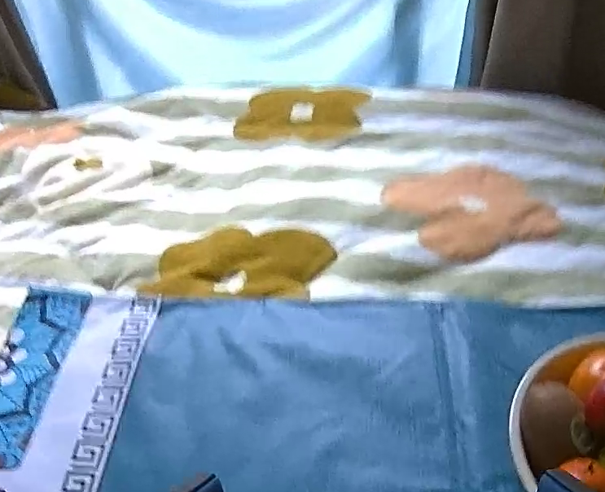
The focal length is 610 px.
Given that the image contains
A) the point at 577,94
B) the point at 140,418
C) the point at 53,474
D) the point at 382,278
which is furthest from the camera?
the point at 577,94

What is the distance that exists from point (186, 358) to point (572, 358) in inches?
10.96

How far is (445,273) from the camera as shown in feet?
2.76

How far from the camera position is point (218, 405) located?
40.2 centimetres

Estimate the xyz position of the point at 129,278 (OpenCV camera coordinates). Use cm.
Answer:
(-25.4, 4.2, 86.6)

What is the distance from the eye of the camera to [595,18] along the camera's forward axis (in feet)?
4.45

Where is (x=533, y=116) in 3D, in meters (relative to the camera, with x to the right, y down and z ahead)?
(0.490, -0.296, 1.236)

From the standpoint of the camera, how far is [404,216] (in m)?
0.93

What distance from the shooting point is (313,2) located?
155.6cm

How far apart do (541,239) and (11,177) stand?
38.06 inches

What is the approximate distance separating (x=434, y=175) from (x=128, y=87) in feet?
3.39

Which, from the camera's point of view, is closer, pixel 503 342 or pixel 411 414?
pixel 411 414

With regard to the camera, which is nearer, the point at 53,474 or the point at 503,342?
the point at 53,474

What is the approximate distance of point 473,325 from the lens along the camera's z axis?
1.497ft

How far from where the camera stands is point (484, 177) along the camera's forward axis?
40.54 inches

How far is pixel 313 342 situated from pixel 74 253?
61.4 cm

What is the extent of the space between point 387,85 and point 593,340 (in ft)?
4.57

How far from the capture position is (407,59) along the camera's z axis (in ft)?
5.37

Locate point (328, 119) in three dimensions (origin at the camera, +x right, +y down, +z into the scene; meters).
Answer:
(0.049, -0.262, 1.237)

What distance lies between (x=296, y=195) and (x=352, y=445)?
65.9 cm

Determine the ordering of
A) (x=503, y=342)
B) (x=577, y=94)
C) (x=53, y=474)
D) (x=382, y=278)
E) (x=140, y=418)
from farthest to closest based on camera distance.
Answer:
(x=577, y=94), (x=382, y=278), (x=503, y=342), (x=140, y=418), (x=53, y=474)

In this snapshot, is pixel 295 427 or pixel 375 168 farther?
pixel 375 168

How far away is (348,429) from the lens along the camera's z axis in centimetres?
37.9
